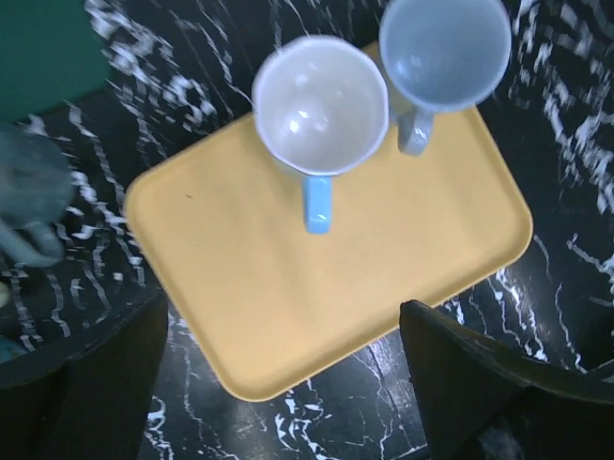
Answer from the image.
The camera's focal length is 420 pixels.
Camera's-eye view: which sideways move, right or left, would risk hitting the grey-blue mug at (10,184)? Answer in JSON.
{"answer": "left"}
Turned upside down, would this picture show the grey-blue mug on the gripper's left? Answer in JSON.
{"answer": "no"}
